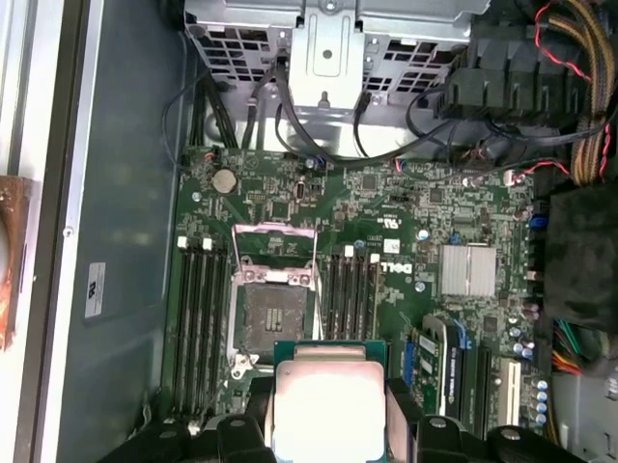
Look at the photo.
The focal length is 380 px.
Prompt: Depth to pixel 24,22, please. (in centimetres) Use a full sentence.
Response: The depth of pixel 24,22 is 36 cm.

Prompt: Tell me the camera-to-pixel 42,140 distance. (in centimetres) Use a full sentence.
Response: Relative to the camera, pixel 42,140 sits at a depth of 35 cm.

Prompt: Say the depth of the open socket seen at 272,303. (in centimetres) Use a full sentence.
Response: The camera is separated from the open socket seen at 272,303 by 32 cm.

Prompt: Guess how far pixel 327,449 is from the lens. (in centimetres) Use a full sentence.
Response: The z-distance from the camera to pixel 327,449 is 14 cm.

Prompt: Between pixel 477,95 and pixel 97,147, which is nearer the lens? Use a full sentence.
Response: Of pixel 97,147 and pixel 477,95, the lower depth value goes to pixel 97,147.

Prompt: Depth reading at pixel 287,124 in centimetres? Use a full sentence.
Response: In this image, the depth of pixel 287,124 is roughly 34 cm.

